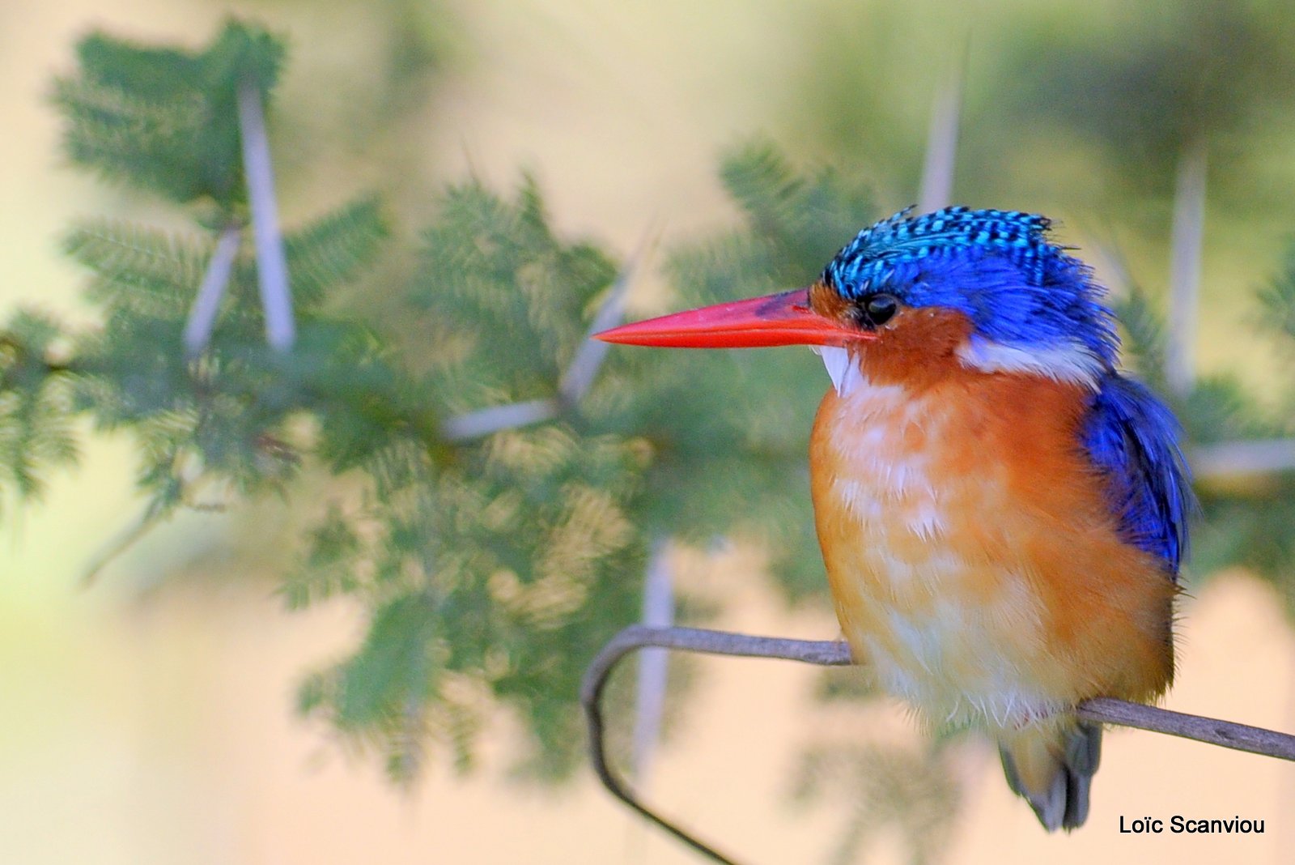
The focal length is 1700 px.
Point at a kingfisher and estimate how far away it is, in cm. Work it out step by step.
Position in the image: (982, 480)
Endpoints: (878, 222), (1085, 812)
Apparent size = √((1085 − 878)² + (812 − 222)²) = 625 px
Actual size ≈ 8.6 cm
Distance = focal length × actual size / apparent size = 1700 × 8.6 / 625 = 23.4 cm
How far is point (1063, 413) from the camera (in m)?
0.23
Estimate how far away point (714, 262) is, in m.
0.32
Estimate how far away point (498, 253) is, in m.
0.32
